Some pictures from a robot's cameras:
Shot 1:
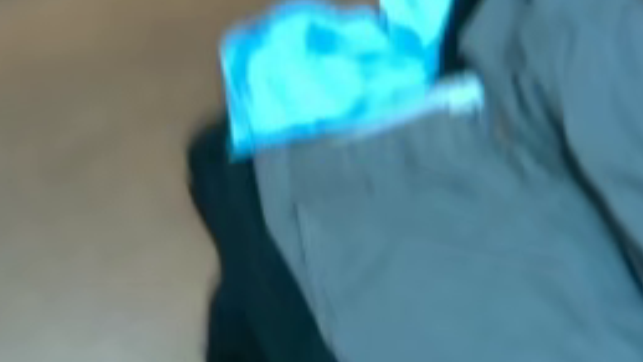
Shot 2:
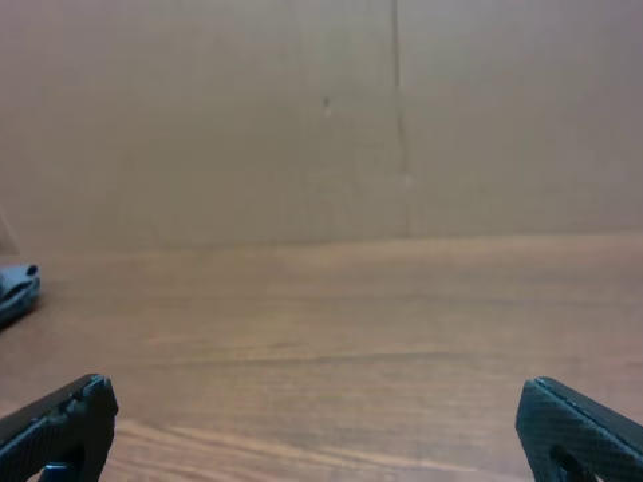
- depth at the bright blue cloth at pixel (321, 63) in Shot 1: 627mm
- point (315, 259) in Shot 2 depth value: 636mm
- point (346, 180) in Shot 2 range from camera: 639mm
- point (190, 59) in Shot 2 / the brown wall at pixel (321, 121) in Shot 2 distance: 211mm
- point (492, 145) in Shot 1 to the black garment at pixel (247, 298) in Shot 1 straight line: 210mm
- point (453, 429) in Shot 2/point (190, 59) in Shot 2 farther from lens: point (190, 59) in Shot 2
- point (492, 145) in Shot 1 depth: 590mm
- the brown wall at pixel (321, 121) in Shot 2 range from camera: 613mm
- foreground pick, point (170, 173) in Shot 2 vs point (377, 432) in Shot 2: point (377, 432) in Shot 2
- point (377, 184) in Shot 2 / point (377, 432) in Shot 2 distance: 376mm
